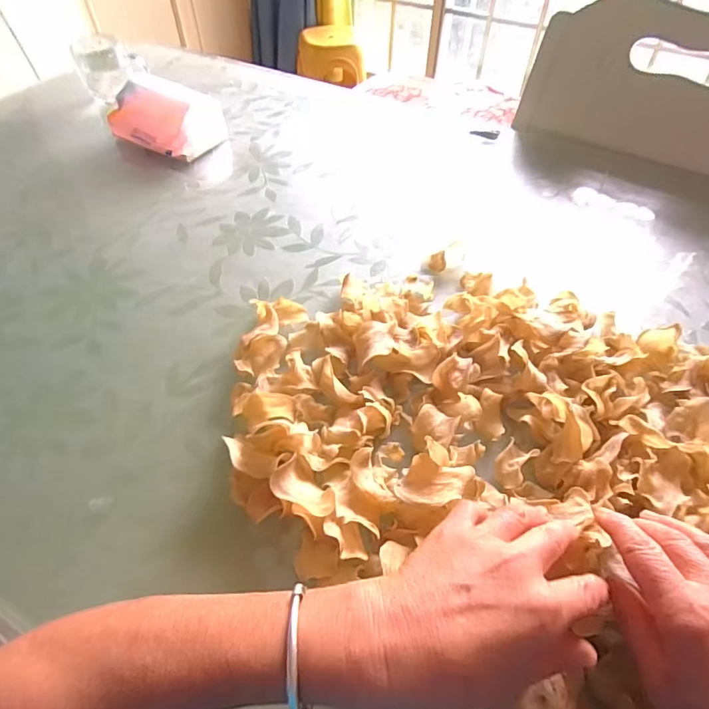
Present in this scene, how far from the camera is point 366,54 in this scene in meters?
2.261

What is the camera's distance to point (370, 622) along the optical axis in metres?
0.215

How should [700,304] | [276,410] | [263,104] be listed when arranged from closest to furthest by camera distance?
1. [276,410]
2. [700,304]
3. [263,104]

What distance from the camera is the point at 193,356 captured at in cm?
43.1

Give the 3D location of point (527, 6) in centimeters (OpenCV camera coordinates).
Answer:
(71.3, -143.2, 190.1)

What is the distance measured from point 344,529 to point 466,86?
1.686 metres

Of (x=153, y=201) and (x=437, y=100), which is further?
(x=437, y=100)

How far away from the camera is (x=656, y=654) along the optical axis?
239mm

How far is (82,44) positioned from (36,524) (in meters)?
0.702

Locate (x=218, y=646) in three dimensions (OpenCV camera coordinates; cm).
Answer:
(-6.4, 13.8, 21.9)

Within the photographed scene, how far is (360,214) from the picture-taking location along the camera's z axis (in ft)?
1.870

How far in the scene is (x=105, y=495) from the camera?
34.8 cm

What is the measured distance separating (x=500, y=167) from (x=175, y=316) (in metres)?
0.500

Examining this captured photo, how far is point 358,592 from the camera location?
0.754ft

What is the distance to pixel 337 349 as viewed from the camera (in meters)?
0.412

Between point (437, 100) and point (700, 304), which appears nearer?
point (700, 304)

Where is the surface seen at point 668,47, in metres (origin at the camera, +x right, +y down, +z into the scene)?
(0.410, -0.402, 0.605)

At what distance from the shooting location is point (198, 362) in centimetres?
42.7

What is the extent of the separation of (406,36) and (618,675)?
264.3 cm

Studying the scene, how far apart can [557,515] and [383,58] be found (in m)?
2.481

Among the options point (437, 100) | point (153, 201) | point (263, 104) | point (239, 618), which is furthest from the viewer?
point (437, 100)

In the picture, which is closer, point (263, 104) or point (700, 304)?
point (700, 304)

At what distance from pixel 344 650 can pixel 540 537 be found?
122 mm
